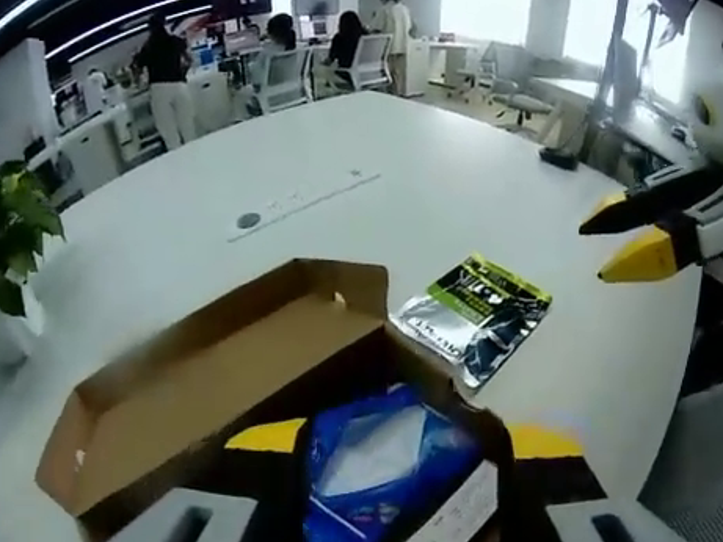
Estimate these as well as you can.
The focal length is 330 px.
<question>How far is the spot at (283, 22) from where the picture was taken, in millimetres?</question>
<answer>1764mm</answer>
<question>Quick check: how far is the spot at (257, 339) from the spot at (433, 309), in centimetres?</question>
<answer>18.3cm</answer>
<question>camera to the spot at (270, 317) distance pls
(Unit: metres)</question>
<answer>0.330m</answer>
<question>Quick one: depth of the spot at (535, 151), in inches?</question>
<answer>26.5in</answer>
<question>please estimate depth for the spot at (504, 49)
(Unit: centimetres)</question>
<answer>249.1cm</answer>
